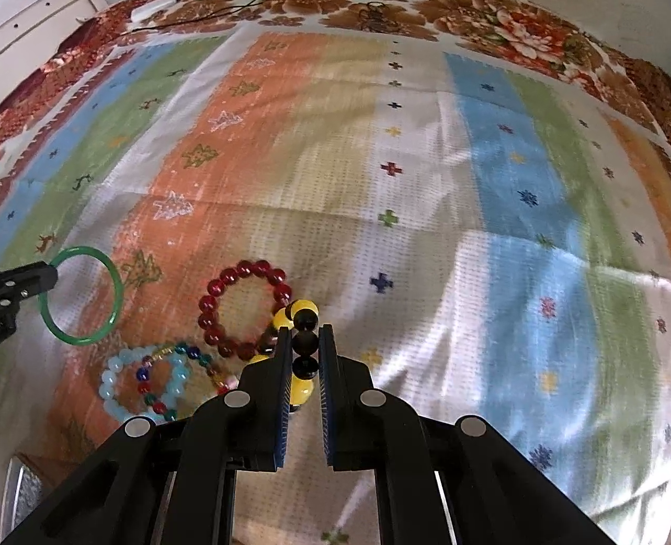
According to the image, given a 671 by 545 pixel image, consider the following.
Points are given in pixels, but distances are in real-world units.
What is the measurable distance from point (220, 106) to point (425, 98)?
25.3 cm

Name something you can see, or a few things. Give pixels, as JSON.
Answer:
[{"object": "yellow-and-black bead bracelet", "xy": [306, 322]}]

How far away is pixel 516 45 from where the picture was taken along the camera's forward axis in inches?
18.74

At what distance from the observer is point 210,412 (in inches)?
2.65

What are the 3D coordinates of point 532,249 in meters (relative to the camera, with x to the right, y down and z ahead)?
(0.169, -0.018, 0.238)

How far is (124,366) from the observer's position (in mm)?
188

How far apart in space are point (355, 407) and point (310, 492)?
0.13 meters

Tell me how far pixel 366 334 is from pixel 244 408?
0.472ft

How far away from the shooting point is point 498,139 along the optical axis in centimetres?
31.6

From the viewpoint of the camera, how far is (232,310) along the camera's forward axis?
0.710 ft

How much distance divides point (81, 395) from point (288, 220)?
0.22 meters

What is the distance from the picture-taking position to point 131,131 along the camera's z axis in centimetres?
32.0

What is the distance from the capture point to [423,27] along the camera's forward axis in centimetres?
48.5

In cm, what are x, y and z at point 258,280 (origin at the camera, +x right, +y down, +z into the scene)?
(-5.6, 0.6, 22.9)

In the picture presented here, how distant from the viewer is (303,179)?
27.3 centimetres

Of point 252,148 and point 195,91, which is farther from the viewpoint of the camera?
point 195,91

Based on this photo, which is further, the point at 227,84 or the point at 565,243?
the point at 227,84

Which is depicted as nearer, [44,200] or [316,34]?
[44,200]
